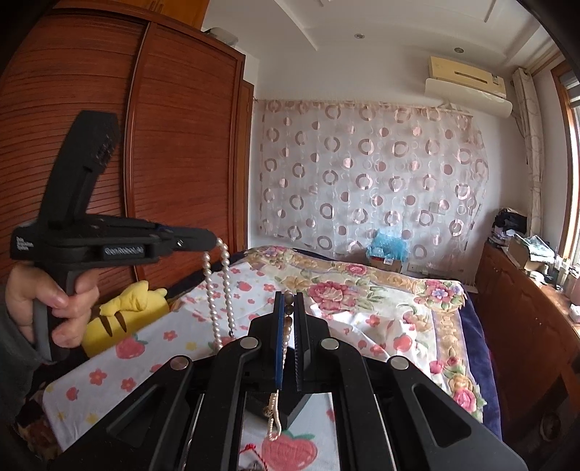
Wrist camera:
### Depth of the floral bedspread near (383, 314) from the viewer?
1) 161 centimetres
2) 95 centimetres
2) 95 centimetres

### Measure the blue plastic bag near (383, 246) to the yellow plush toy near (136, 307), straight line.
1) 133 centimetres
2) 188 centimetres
2) 188 centimetres

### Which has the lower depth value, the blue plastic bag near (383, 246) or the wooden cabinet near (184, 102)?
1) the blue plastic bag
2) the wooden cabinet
2) the wooden cabinet

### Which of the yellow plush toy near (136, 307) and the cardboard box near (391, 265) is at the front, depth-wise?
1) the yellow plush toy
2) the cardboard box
1) the yellow plush toy

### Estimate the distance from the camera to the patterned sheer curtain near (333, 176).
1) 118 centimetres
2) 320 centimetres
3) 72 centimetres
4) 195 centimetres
4) 195 centimetres

